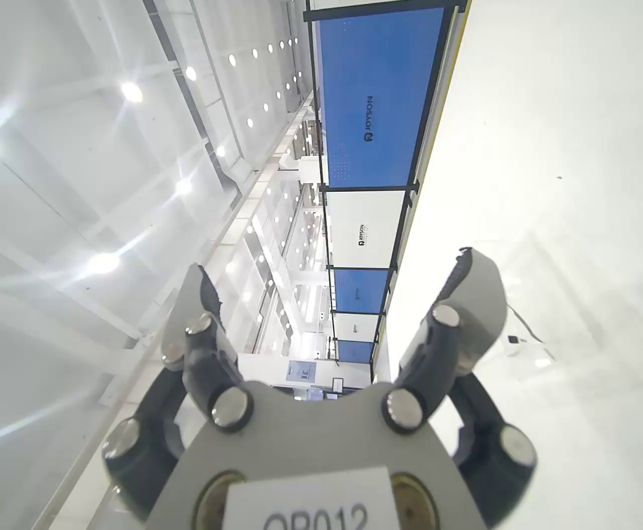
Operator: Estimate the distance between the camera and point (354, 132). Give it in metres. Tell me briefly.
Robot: Point (354, 132) sits 2.14 metres from the camera.
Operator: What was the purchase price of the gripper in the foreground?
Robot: The price of the gripper cannot be determined from the photo.
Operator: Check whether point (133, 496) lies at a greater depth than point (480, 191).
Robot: No
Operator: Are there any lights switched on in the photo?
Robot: Yes, several lights are switched on.
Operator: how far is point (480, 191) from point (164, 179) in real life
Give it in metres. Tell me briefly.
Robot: Going straight from point (164, 179) to point (480, 191) covers 4.47 metres.
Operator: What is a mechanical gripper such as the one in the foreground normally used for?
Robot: It is normally used for grasping and holding objects so that they can be moved.
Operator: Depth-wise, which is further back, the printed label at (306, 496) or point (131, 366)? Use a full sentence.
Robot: Between the printed label at (306, 496) and point (131, 366), the greater distance from the camera belongs to point (131, 366).
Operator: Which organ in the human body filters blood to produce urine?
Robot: The kidney
